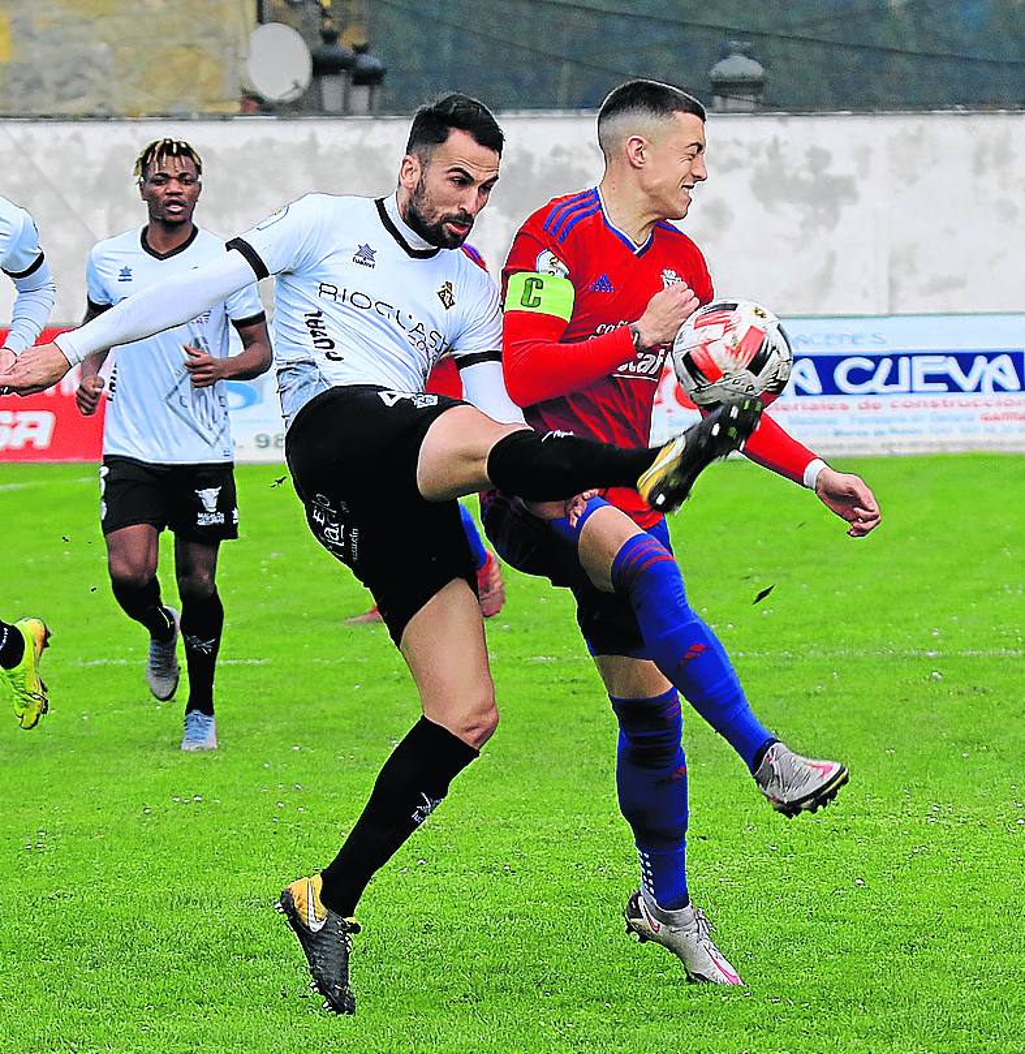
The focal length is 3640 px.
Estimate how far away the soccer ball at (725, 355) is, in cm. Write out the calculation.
Edge pixels: (671, 355), (793, 355)
Actual span ≈ 29.6 cm
Span in the image = 793 - 671 = 122 px
Distance = focal length × actual span / span in the image = 3640 × 29.6 / 122 = 883.1 cm
